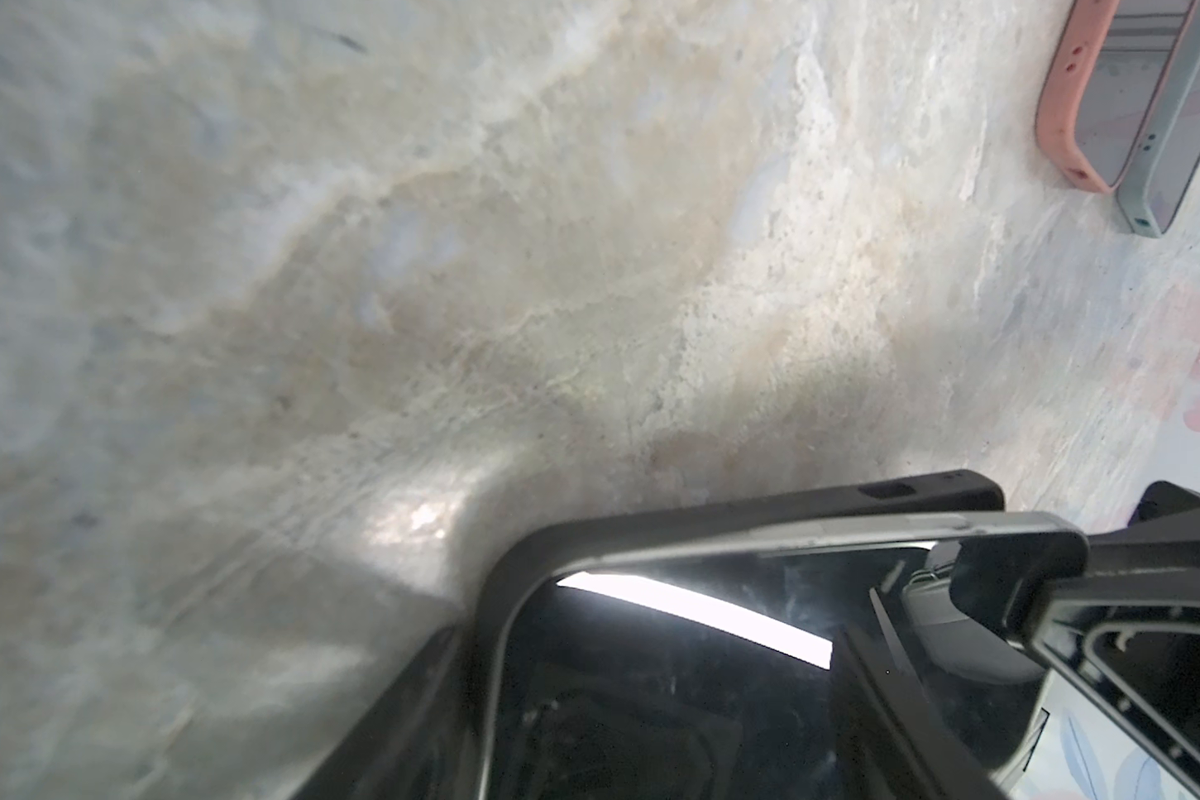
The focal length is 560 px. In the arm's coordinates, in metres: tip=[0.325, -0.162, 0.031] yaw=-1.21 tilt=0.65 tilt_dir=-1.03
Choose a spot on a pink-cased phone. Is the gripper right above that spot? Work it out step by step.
Pink-cased phone: pixel (1080, 54)
Going straight down, the gripper lands at: (629, 639)
Offset right in the image ~ 0.168 m
Offset up in the image ~ 0.097 m
Image right, in the arm's axes = (cos(yaw), sin(yaw)) = (cos(-1.21), sin(-1.21)) = (0.353, -0.936)
Image up, in the arm's axes = (-sin(yaw), cos(yaw)) = (0.936, 0.353)
Move = offset right * image right + offset up * image up = 0.168 * (0.353, -0.936) + 0.097 * (0.936, 0.353) = (0.150, -0.123) m
Goal = tip + move = (0.325, -0.162) + (0.150, -0.123) = (0.475, -0.285) m
Length of the move = sqrt(0.150**2 + (-0.123)**2) = 0.194 m
Lined up (within 0.02 m)? 0.194 >= 0.02, so no
